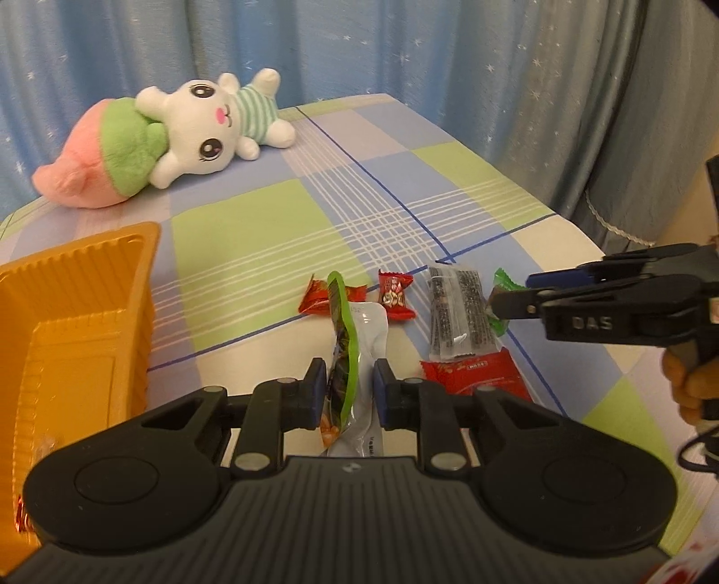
Please report the distance between the lens and point 553,263.
[A] 27.3 cm
[B] 13.2 cm
Answer: A
Estimate depth: point 242,344.
[A] 33.6 cm
[B] 15.4 cm
[C] 22.7 cm
Answer: C
Check if point 232,336 is closer to camera than point 441,232.
[A] Yes
[B] No
Answer: A
Tell me the distance between point 297,114 and point 595,381.
[A] 12.9 cm
[B] 26.0 cm
[C] 6.4 cm
[D] 52.6 cm
Answer: D
Tell me: point 262,267 or point 297,114, which is nearer the camera?
[A] point 297,114
[B] point 262,267
Answer: B
Taking depth into account, what's the distance between point 232,336 and point 242,344?
Answer: 1.1 cm.
